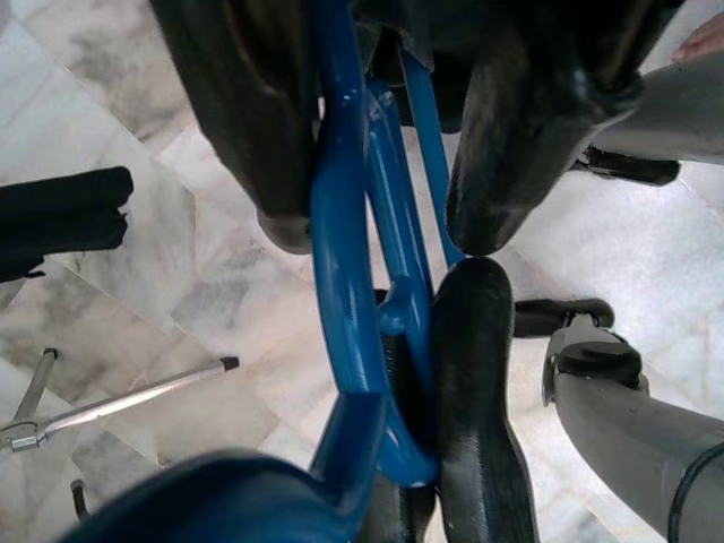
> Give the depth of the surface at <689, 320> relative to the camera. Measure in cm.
71.8 cm
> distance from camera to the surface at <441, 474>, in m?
0.092 m
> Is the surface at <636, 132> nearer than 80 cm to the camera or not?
yes
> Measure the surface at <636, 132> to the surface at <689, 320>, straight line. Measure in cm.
50.9 cm
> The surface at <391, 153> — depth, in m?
0.087 m
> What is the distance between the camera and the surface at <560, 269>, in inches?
29.0 in
